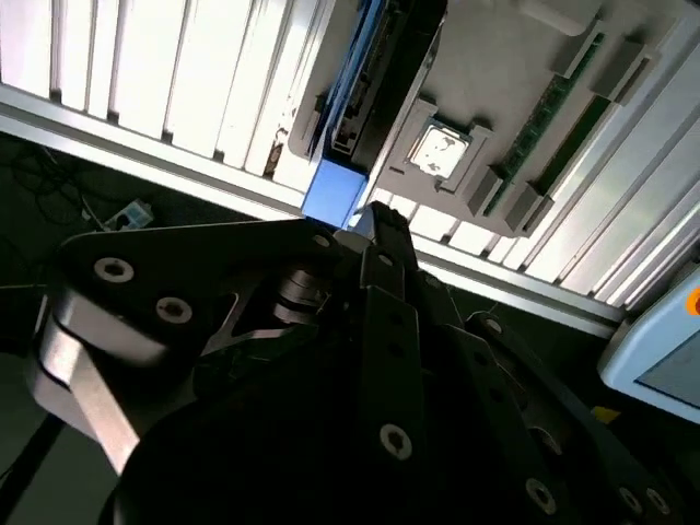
How far do you reckon the spot at [563, 20] is from the disk @ [357, 100] in inches? Tell me briefly. -> Roughly 3.2 in in a straight line.
Report the depth value at the disk @ [357, 100]. Give it in inches. Tell me briefly. -> Estimated at 6.4 in.
the spot at [627, 84] vs the spot at [116, 209], which is further away
Answer in a sentence. -> The spot at [116, 209], it's more distant.
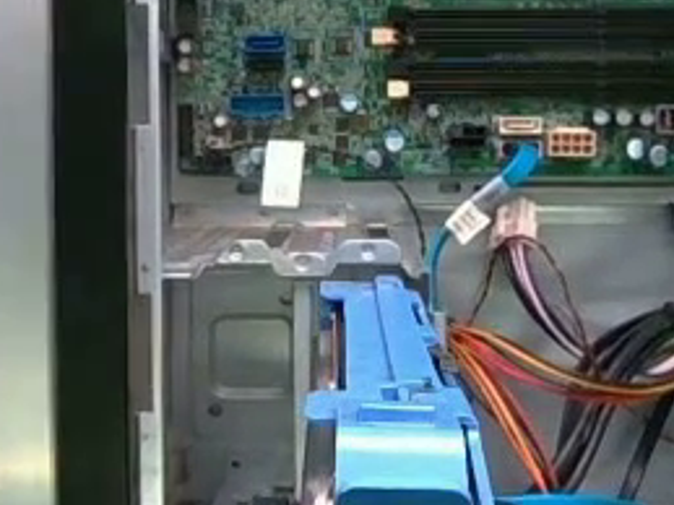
How far do you reckon the open computer case @ [94, 29] is from the disk @ [396, 477] in inches? Tell me briefly. -> Roughly 6.6 in in a straight line.
Report the depth value at the disk @ [396, 477]. Give it in inches. Tell me briefly. -> Estimated at 5.2 in.
the spot at [534, 311] vs the open computer case @ [94, 29], which is further away
Answer in a sentence. -> The spot at [534, 311], it's more distant.
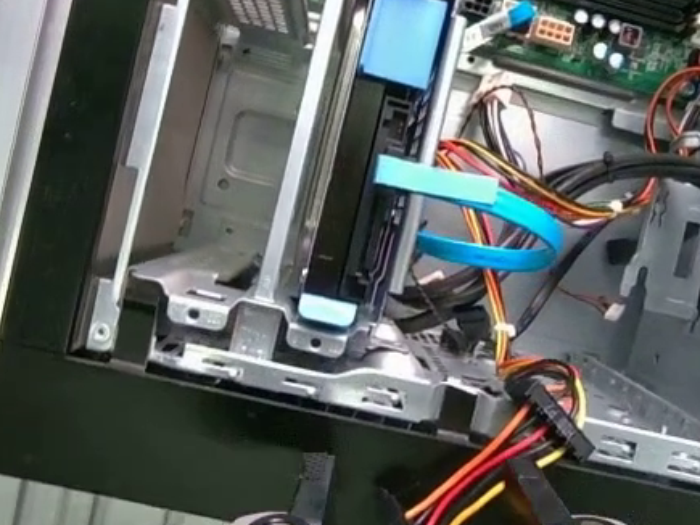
How far do you reckon the spot at [58, 181] is from the disk @ [362, 186] in inches? Tell me briefly. -> Roughly 3.2 in in a straight line.
Report the depth value at the disk @ [362, 186]. Give it in inches. Tell me briefly. -> Estimated at 7.5 in.
the spot at [332, 467] vs the spot at [630, 519], which is further away
Answer in a sentence. -> The spot at [630, 519], it's more distant.
